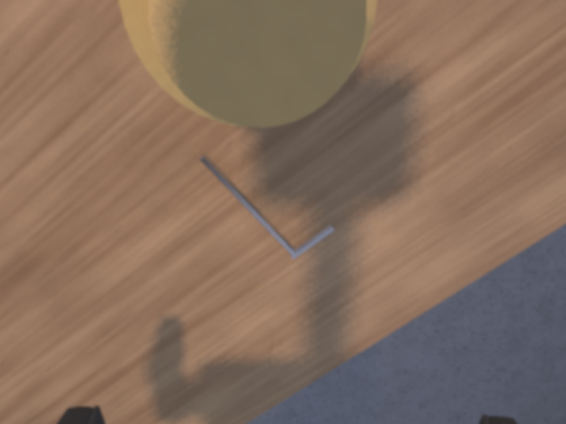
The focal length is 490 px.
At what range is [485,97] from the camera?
18.3 centimetres

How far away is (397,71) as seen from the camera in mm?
176

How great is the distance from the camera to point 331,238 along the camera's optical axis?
20.5cm

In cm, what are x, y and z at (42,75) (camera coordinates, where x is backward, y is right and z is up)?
(-16.6, -7.8, 4.4)

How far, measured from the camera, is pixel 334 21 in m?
0.07

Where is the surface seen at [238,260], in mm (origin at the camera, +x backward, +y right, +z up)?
(-205, -19, -20)

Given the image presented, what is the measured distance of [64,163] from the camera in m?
0.18

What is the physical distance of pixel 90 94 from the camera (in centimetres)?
17.0

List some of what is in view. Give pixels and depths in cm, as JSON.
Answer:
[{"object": "bottle", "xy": [249, 12], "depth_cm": 7.0}, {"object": "hex key", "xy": [259, 215], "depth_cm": 19.4}]

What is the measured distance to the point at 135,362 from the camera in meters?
0.23

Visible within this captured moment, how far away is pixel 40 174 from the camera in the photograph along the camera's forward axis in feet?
0.59
